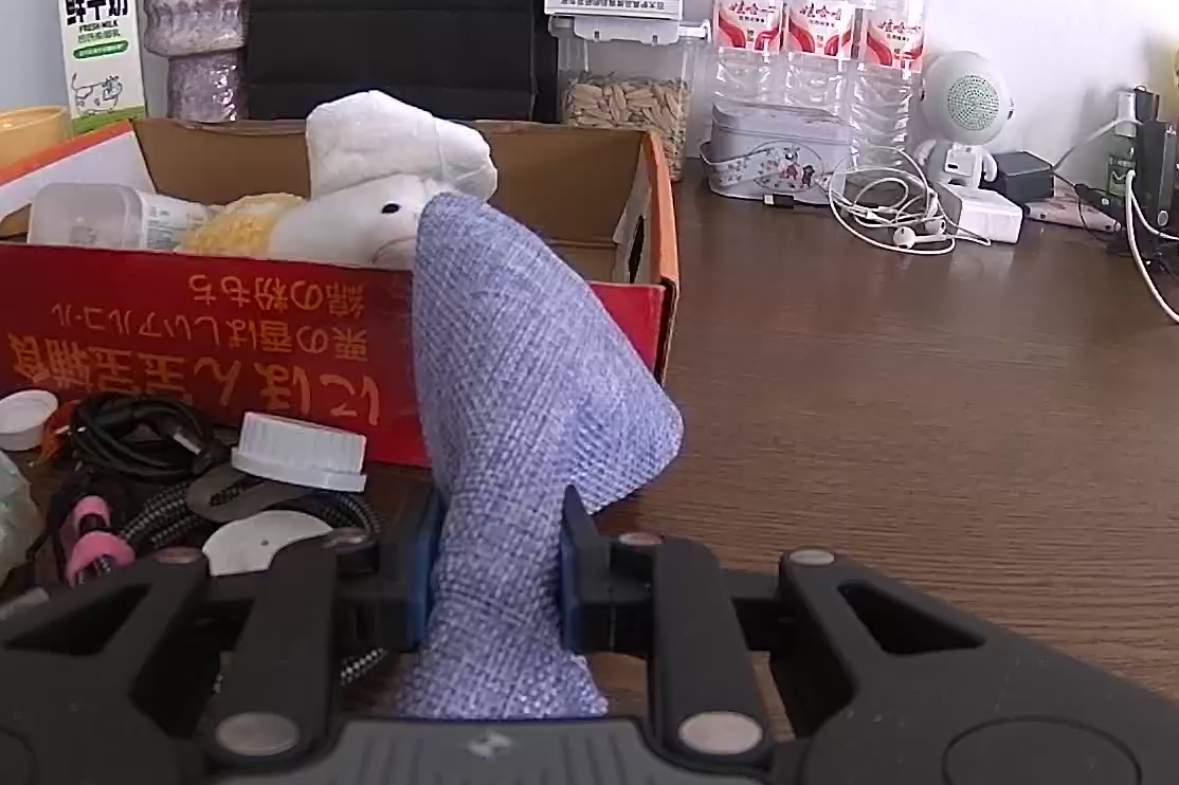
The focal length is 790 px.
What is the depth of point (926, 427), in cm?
27.4
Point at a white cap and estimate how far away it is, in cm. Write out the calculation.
Pixel: (276, 449)
Opposite edges: (239, 440), (361, 466)
Span in the image = sqrt((361 - 239)^2 + (466 - 440)^2) = 125 px
Actual span ≈ 3.6 cm
Distance = focal length * actual span / span in the image = 790 * 3.6 / 125 = 22.8 cm
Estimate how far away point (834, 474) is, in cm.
25.0
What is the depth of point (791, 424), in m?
0.280
